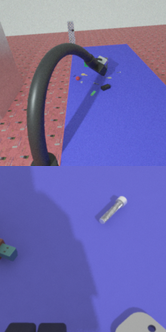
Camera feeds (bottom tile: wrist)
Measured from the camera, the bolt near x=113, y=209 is 0.182 m away.
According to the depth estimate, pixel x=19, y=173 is 0.238 m from the camera.
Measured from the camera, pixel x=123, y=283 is 0.147 m away.
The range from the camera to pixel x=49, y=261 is 0.162 m.
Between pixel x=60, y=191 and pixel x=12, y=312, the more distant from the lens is pixel x=60, y=191.
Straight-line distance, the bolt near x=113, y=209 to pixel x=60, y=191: 0.057 m.
